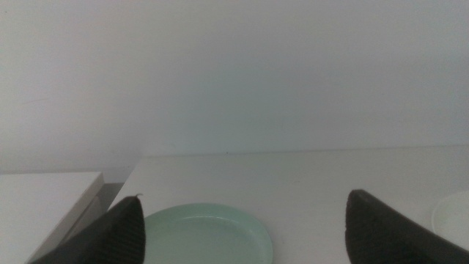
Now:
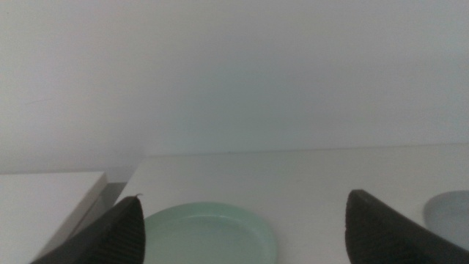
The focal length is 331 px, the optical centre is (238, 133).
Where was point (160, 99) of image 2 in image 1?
[158, 99]
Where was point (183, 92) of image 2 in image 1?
[181, 92]
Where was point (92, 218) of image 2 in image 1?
[89, 218]
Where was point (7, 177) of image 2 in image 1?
[3, 177]
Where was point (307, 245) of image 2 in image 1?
[304, 246]
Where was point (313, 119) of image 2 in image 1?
[310, 120]
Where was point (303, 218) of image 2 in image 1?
[300, 219]
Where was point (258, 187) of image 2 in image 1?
[255, 188]
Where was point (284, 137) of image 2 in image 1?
[282, 138]
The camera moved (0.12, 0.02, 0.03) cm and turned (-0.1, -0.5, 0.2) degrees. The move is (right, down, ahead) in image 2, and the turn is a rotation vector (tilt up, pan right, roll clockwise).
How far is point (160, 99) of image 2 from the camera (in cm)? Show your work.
Match in image 1: (158, 99)
Lens distortion: small
Without the rotation = (158, 99) rotated by (0.1, 0.5, -0.2) degrees = (161, 99)
Disparity in x = 161 - 160 = 1 px, too small to triangulate
Depth ≈ 62.1 cm
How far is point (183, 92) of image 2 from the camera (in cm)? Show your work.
Match in image 1: (181, 92)
Lens distortion: small
Without the rotation = (181, 92) rotated by (0.1, 0.5, -0.2) degrees = (184, 92)
Disparity in x = 184 - 183 = 1 px, too small to triangulate
Depth ≈ 61.4 cm
